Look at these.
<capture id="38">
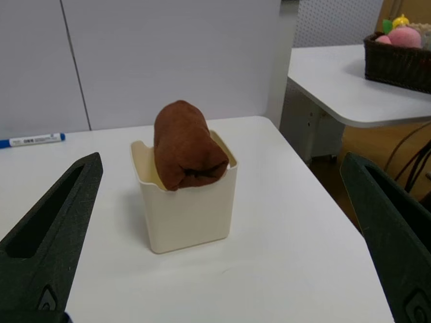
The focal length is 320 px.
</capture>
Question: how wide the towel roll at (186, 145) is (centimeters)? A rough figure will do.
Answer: 7

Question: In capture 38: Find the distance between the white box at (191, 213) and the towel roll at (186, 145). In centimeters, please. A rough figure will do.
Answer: 9

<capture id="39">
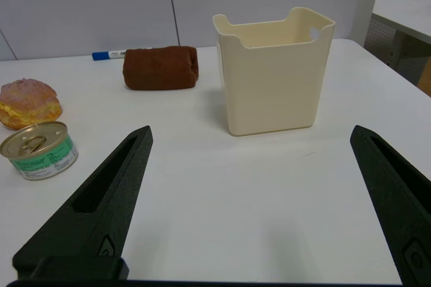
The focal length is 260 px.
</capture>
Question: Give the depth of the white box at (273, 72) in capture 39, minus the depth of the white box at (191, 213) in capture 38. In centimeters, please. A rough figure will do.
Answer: -11

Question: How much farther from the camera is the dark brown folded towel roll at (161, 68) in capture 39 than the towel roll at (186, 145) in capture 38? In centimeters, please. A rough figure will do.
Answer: 9

